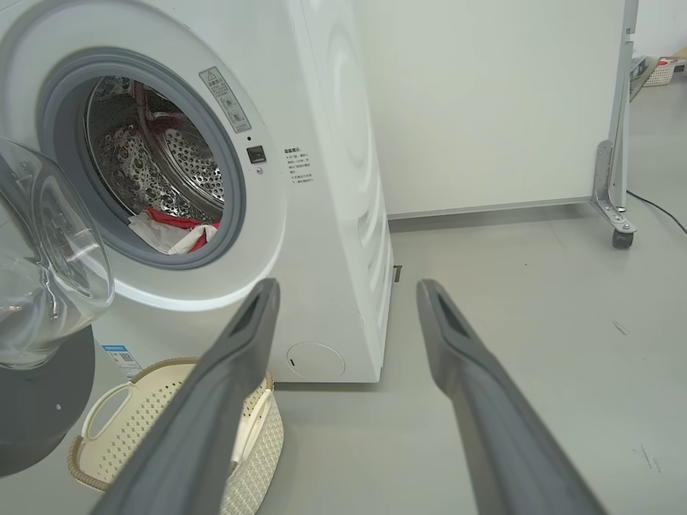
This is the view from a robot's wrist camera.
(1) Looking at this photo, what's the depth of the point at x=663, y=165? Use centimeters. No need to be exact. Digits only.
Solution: 125
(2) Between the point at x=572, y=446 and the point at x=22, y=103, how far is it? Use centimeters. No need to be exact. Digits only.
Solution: 94
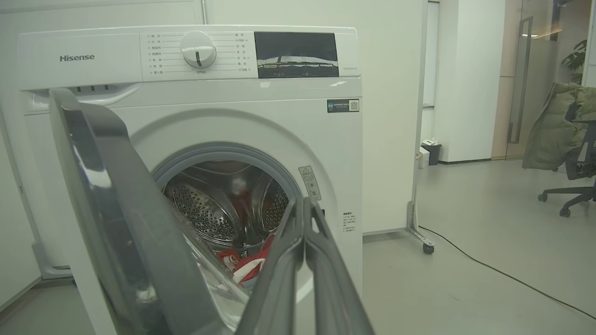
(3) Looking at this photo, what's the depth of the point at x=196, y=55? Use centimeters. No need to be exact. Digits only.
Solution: 33
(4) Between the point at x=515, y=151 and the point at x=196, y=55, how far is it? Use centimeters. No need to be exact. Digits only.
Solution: 369
